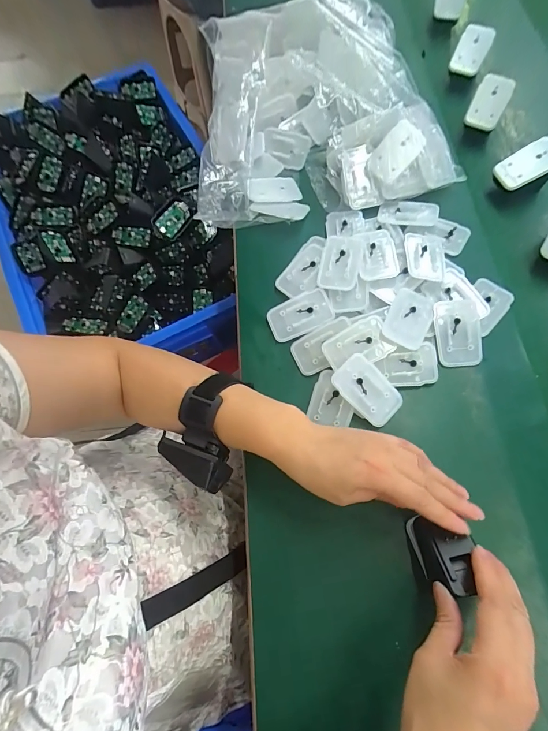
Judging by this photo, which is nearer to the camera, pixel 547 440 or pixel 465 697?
pixel 465 697

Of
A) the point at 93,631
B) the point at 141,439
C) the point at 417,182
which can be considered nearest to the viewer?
the point at 93,631

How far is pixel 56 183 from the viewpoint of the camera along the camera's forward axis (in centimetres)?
66.1

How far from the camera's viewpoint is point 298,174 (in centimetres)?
46.7

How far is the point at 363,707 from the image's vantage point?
22.4 centimetres

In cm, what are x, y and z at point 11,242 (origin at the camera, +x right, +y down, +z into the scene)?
(-43.1, -19.5, 63.2)

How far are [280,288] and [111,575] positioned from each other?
1.016 feet

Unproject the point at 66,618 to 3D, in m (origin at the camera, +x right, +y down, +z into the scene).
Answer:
(-0.123, 0.152, 0.196)

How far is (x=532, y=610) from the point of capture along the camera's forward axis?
0.782ft

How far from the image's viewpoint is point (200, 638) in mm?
293

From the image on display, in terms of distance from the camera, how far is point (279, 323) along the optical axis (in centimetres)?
38.1

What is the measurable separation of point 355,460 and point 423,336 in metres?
0.16

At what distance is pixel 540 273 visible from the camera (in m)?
0.38

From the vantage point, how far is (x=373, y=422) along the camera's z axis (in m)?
0.32

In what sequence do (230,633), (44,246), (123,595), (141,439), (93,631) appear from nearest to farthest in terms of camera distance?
(93,631)
(123,595)
(230,633)
(141,439)
(44,246)

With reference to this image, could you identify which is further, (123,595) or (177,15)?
(177,15)

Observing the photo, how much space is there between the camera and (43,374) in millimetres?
272

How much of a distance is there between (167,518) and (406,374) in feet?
0.91

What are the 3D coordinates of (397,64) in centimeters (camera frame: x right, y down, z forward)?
(15.5, -36.1, 45.5)

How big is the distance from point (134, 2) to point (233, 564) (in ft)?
5.87

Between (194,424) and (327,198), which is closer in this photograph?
(194,424)

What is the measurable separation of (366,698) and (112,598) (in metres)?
0.20

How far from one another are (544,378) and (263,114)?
0.45m
